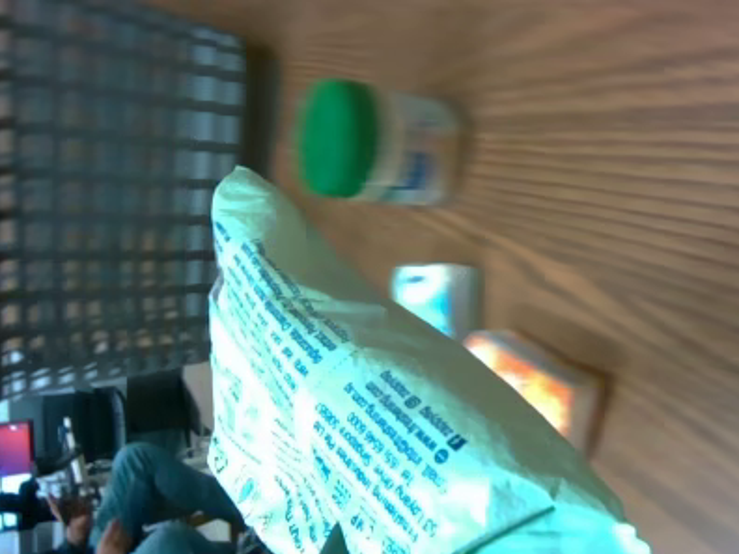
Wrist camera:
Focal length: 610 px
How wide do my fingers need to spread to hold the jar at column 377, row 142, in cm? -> 5.9 centimeters
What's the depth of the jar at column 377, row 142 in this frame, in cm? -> 32.8 centimeters
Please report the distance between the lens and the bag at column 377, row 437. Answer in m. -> 0.078 meters
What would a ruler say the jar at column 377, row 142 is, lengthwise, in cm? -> 9.5 centimeters
